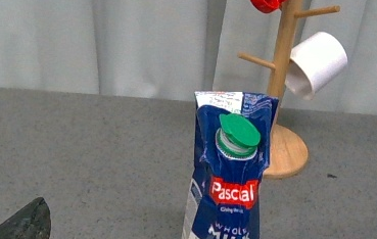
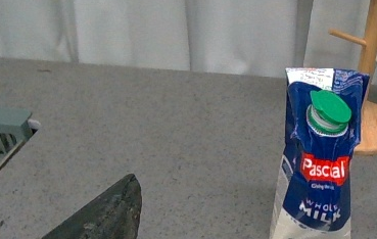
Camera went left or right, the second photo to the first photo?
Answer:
right
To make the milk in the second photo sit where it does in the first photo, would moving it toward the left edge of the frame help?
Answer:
yes
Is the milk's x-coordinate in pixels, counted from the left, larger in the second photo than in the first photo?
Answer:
yes
